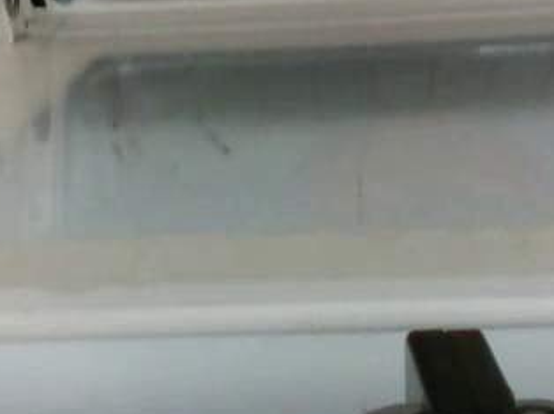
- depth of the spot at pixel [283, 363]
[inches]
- Approximately 13.1 in.
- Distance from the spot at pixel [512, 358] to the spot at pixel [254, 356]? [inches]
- That's roughly 3.1 in.
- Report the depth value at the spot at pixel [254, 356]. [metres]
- Estimated at 0.337 m.
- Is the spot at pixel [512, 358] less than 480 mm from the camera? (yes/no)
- Yes
